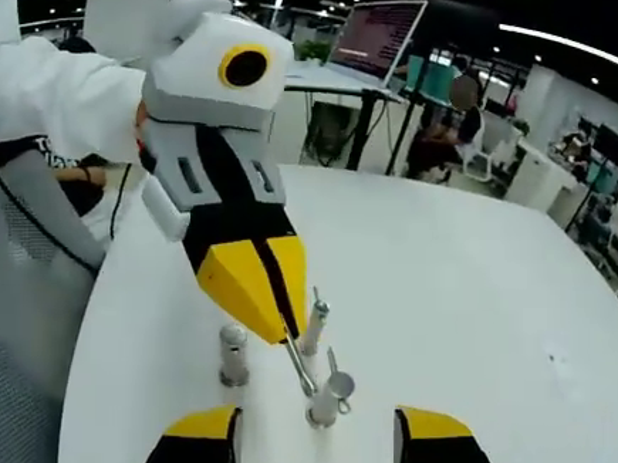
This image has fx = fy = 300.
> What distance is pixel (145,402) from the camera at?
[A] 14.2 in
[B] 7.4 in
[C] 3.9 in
B
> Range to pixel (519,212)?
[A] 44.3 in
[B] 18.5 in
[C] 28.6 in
C
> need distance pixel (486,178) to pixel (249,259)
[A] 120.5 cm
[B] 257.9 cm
B
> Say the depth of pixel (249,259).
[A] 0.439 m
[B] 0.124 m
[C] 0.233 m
B
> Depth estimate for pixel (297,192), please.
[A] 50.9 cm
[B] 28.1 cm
A
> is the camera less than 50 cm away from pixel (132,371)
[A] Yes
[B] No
A
